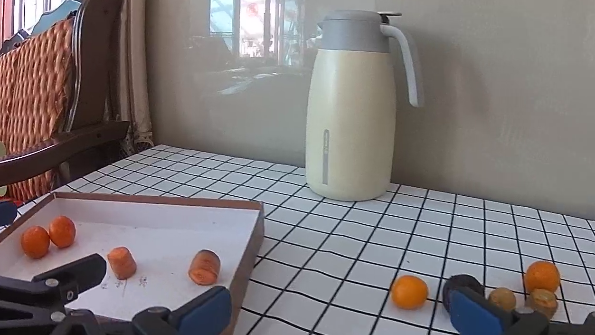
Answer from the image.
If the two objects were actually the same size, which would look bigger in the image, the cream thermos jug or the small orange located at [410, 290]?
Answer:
the small orange
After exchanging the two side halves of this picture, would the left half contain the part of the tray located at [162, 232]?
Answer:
no
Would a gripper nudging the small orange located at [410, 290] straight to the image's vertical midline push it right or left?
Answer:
left
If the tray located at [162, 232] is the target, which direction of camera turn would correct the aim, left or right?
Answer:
left
